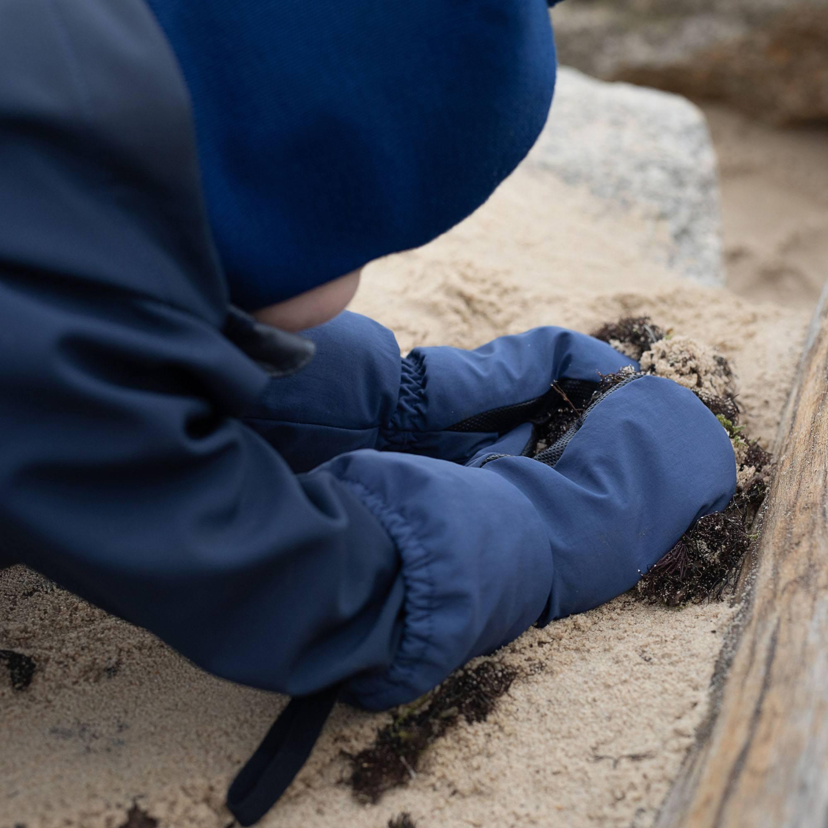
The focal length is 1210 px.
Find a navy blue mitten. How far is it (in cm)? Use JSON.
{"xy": [420, 391], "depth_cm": 63.3}
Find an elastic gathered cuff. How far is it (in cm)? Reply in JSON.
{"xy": [411, 610], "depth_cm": 47.4}
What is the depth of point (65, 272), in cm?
42.2
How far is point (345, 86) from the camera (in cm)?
44.6
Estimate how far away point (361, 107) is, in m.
0.449
